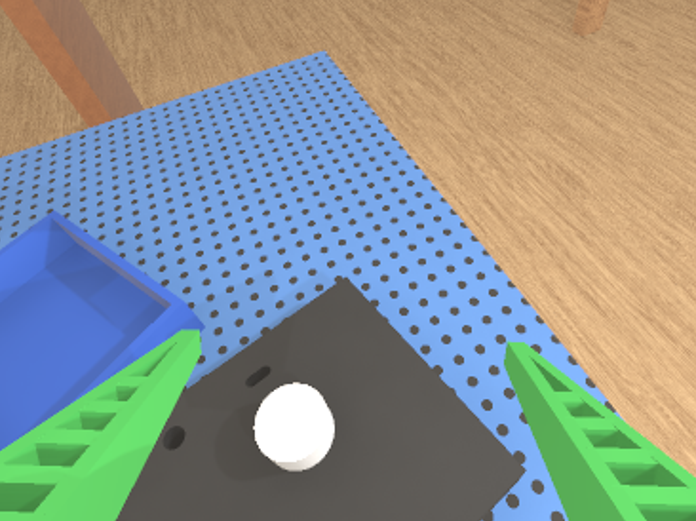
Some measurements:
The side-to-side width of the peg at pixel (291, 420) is 35 mm.
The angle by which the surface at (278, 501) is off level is 0°.
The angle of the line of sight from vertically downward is 36°.
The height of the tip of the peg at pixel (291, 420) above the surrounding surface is 18 mm.
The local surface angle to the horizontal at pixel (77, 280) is 0°.
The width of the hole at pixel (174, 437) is 11 mm.
